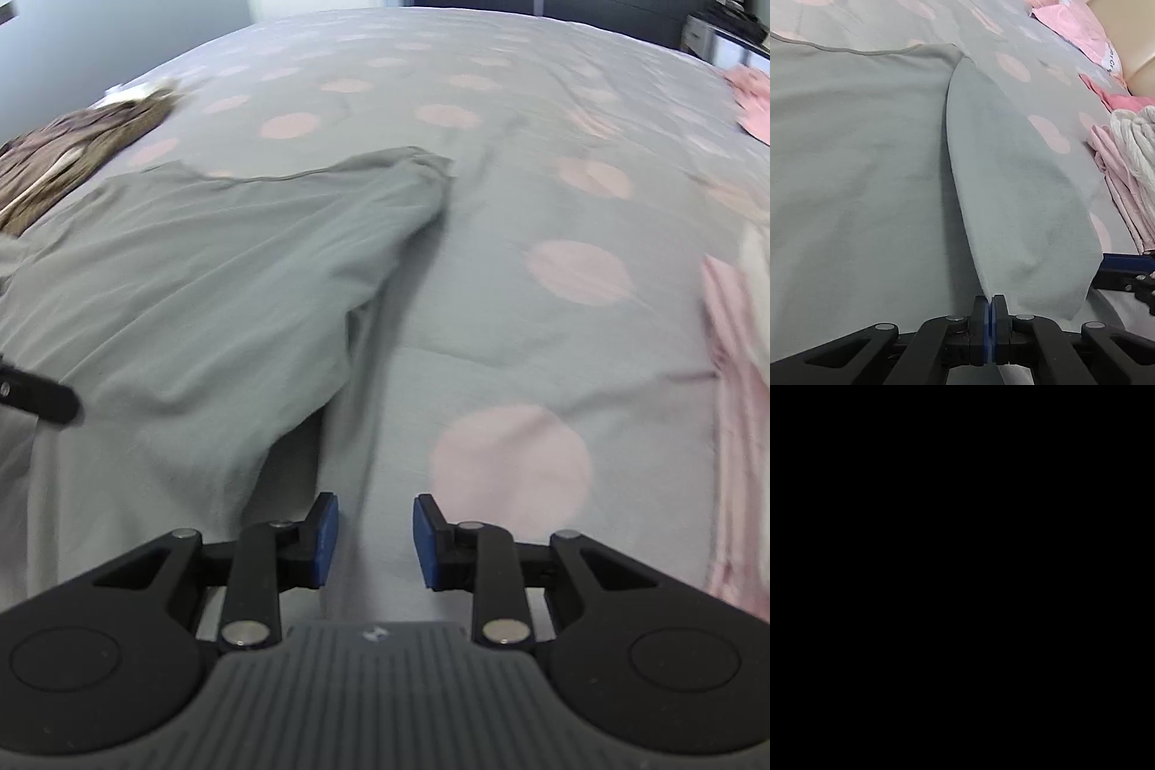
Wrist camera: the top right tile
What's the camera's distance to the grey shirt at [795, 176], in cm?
Estimated at 17.7 cm.
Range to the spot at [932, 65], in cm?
Maybe 32.8 cm.
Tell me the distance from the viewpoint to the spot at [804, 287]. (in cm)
Maybe 14.7 cm.
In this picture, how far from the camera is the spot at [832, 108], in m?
About 0.223 m from the camera.
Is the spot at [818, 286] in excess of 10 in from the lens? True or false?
false
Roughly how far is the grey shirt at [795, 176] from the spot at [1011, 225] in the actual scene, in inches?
roughly 5.7 in
